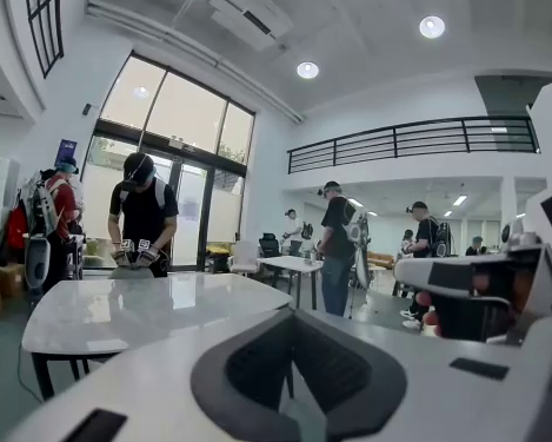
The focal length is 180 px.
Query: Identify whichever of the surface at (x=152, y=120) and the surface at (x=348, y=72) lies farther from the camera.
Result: surface at (x=348, y=72)
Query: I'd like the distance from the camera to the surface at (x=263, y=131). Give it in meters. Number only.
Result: 4.71
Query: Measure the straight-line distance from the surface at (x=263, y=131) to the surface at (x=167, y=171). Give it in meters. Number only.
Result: 2.75
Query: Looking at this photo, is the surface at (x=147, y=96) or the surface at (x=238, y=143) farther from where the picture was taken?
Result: surface at (x=238, y=143)
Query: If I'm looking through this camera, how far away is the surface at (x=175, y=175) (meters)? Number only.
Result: 3.47
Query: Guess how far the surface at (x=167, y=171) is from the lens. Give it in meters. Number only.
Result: 3.33
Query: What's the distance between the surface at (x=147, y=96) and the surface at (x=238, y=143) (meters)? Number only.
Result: 2.42
